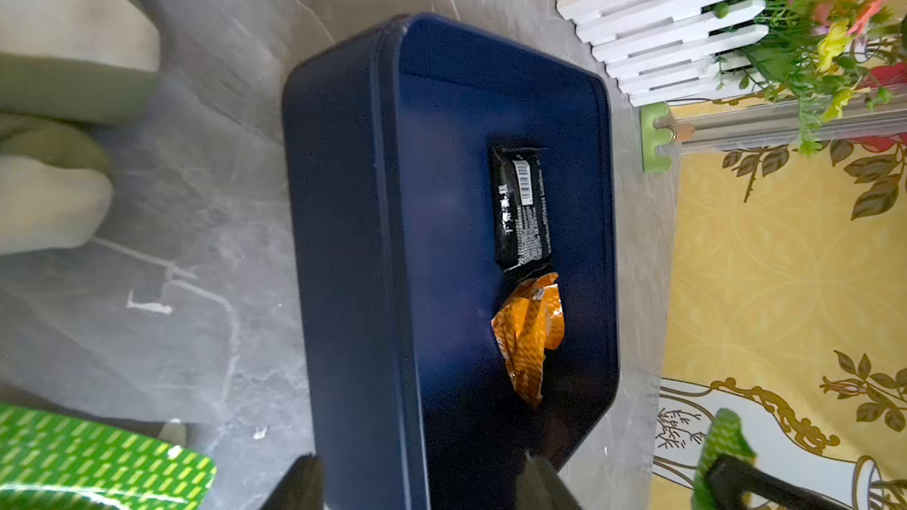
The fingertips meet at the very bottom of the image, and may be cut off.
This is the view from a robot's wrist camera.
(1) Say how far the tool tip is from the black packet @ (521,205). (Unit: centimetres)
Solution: approx 19.2 centimetres
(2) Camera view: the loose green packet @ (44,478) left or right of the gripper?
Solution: Confirmed: left.
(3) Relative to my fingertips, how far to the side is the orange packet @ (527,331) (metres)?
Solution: Probably 0.067 metres to the right.
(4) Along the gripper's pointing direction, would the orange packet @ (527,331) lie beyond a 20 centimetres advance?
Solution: no
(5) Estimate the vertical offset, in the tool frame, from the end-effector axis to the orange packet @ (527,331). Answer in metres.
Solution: Move the gripper 0.070 metres down.
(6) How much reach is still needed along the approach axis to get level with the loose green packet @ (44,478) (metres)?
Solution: 0.011 metres ahead.
